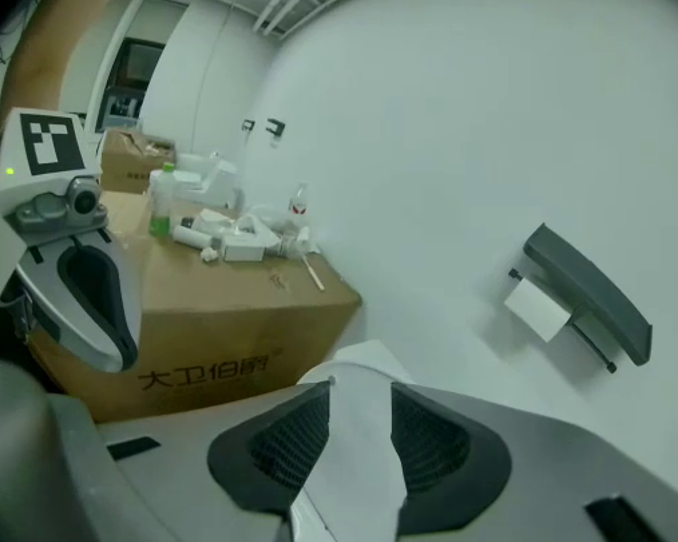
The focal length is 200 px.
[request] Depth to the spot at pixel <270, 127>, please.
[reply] 1275 millimetres
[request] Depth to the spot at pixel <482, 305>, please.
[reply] 365 millimetres
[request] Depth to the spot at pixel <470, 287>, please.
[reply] 388 millimetres
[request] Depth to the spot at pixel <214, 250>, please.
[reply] 465 millimetres
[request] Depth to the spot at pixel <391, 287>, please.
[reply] 544 millimetres
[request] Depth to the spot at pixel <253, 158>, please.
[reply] 1600 millimetres
